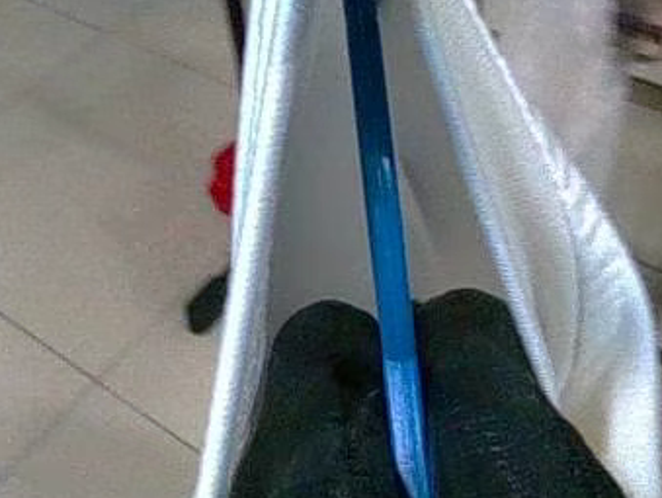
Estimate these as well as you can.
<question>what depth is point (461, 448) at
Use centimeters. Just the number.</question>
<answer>6.7</answer>
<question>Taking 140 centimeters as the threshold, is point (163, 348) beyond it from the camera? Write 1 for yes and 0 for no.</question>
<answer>0</answer>
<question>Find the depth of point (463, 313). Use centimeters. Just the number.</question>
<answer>9.2</answer>
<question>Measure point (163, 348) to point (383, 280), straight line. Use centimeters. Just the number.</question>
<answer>93.2</answer>
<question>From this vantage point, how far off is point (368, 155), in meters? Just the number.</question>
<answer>0.098</answer>
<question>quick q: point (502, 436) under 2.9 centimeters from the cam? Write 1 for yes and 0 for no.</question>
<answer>0</answer>
